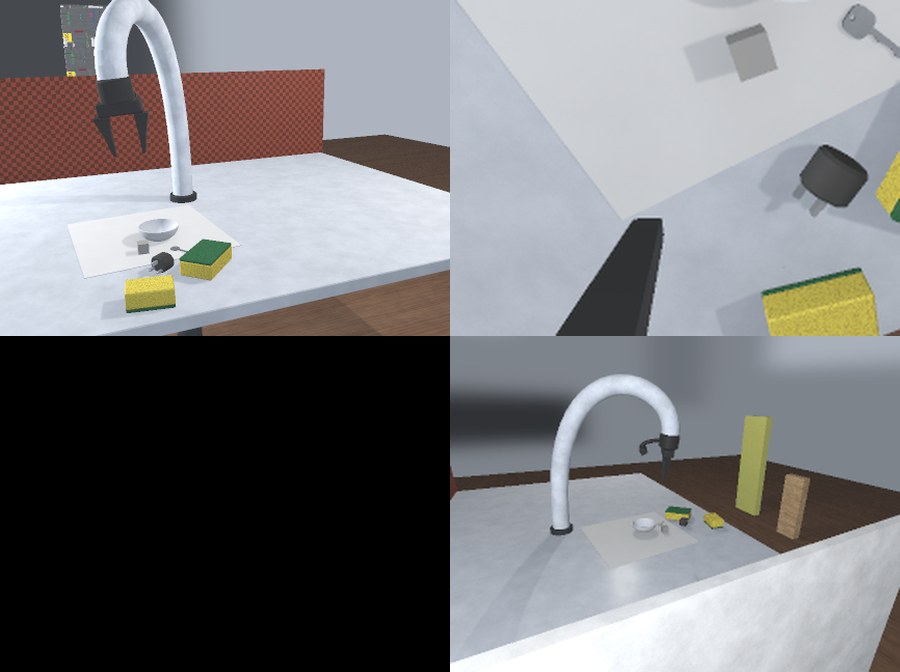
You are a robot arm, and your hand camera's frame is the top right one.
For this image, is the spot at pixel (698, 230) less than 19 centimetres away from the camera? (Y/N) N
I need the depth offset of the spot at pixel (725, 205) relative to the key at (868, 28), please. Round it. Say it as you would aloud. seven centimetres
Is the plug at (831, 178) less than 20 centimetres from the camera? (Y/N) N
